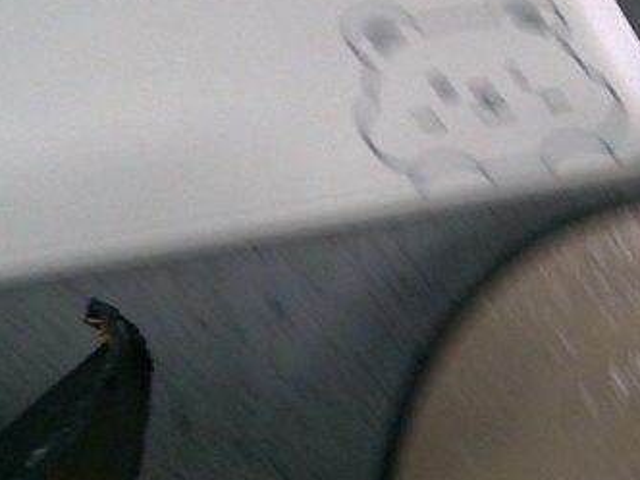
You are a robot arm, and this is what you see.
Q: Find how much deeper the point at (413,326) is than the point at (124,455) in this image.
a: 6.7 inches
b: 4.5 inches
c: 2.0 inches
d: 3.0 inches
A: a
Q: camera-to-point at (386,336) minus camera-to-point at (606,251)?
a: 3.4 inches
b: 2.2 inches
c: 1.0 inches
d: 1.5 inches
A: d
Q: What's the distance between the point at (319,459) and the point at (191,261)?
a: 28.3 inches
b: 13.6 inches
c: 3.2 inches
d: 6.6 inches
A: c
